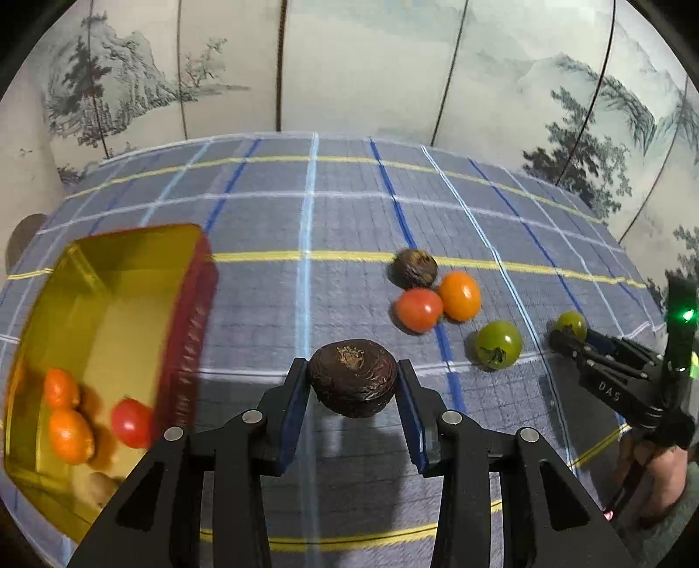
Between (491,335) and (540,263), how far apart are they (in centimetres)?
19.3

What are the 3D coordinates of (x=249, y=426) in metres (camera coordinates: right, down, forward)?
(-0.030, 0.039, 0.070)

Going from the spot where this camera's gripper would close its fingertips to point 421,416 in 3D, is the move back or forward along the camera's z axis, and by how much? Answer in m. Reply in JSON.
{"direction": "back", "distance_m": 0.054}

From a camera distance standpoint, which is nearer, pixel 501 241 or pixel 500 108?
pixel 501 241

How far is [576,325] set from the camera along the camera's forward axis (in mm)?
182

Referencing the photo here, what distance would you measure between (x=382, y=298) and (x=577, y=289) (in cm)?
27.9

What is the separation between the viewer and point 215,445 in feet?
0.215

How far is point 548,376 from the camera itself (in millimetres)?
181

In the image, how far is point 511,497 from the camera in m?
0.049

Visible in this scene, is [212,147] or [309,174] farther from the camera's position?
[212,147]

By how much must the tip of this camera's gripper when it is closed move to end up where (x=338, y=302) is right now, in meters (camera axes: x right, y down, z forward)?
(-0.008, -0.030, 0.076)

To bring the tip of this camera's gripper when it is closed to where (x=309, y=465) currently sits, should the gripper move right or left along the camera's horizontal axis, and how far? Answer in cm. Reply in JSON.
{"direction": "left", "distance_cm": 2.3}

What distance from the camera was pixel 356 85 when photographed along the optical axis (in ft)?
1.981

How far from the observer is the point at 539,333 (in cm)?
21.0

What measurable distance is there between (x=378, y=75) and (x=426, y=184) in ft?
1.716

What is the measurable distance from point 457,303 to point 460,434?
0.452 feet

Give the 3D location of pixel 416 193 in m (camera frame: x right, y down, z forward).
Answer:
(0.089, -0.134, 0.329)

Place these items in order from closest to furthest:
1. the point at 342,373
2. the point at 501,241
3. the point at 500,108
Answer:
the point at 342,373
the point at 501,241
the point at 500,108

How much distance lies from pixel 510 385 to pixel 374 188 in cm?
27.0

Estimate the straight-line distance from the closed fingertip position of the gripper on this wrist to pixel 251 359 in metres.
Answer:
0.077

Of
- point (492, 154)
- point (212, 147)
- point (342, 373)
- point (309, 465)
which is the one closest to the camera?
point (342, 373)

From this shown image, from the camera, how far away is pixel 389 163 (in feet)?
1.258

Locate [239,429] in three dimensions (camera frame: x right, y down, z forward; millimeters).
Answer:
(-33, 40, 67)

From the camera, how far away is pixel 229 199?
11.01 inches

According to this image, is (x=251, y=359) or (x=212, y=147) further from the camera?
(x=212, y=147)

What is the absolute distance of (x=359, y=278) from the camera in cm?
22.4

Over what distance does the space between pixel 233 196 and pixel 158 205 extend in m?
0.109
